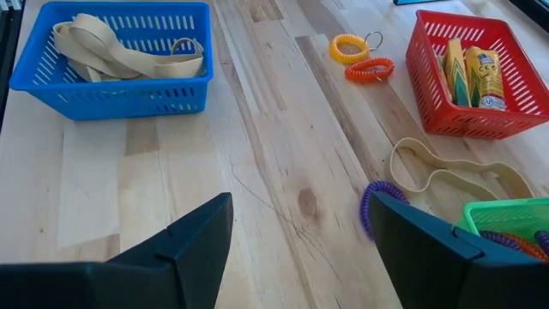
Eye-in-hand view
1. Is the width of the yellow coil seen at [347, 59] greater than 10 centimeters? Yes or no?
No.
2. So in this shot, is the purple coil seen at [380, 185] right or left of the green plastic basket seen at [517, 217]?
left
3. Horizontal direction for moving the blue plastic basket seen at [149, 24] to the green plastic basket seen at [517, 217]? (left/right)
right
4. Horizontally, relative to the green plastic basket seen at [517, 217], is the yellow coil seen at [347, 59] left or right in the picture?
left
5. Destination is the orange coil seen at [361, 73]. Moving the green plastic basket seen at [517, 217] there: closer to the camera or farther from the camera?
farther
